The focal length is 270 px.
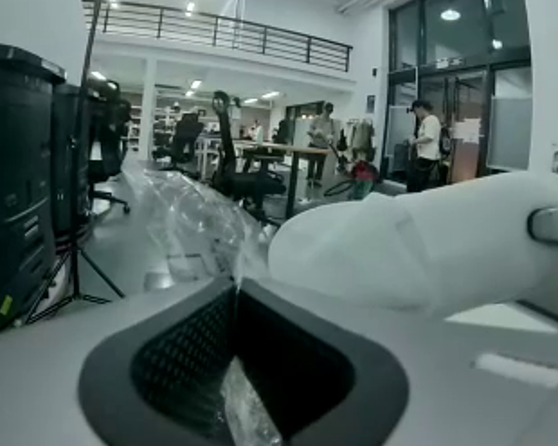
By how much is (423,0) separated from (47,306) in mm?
7597

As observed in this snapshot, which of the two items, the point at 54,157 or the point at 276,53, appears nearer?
the point at 54,157

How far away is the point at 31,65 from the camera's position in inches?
20.55

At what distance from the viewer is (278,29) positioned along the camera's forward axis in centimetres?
556.8

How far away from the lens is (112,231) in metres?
1.886

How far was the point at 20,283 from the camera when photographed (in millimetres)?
720

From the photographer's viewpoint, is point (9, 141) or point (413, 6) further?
point (413, 6)

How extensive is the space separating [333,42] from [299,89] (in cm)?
159.0

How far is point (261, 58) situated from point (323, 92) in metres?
1.969

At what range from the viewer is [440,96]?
16.024 ft

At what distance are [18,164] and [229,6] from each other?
7346 mm

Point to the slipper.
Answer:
(429, 234)

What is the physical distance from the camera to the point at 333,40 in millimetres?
6160

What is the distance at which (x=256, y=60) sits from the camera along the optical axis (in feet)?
17.779

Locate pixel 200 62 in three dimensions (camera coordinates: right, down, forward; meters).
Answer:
(-1.641, -3.447, 4.993)

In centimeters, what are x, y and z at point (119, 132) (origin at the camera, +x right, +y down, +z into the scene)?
(-129.7, -69.6, 188.8)

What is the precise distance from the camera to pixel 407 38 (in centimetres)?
514.8

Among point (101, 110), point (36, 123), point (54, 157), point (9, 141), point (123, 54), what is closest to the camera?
point (9, 141)
